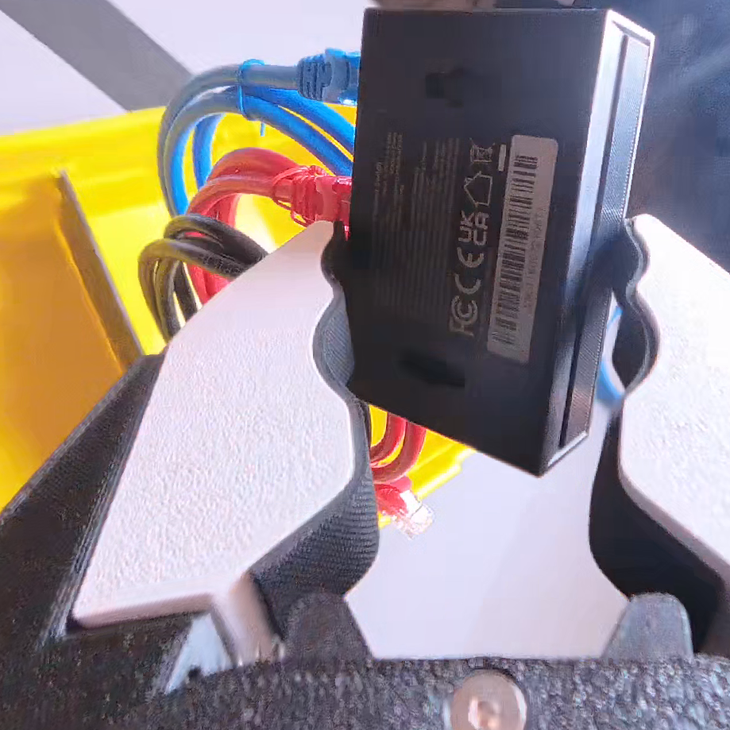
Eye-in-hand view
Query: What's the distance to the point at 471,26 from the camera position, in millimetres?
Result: 105 mm.
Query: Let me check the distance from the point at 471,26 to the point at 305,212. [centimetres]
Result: 5.9 cm.
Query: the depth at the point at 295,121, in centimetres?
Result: 16.6 cm.
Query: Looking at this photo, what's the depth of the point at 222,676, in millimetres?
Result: 60 mm.
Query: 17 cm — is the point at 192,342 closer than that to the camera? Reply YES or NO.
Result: YES.
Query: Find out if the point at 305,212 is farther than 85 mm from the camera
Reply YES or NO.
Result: YES.
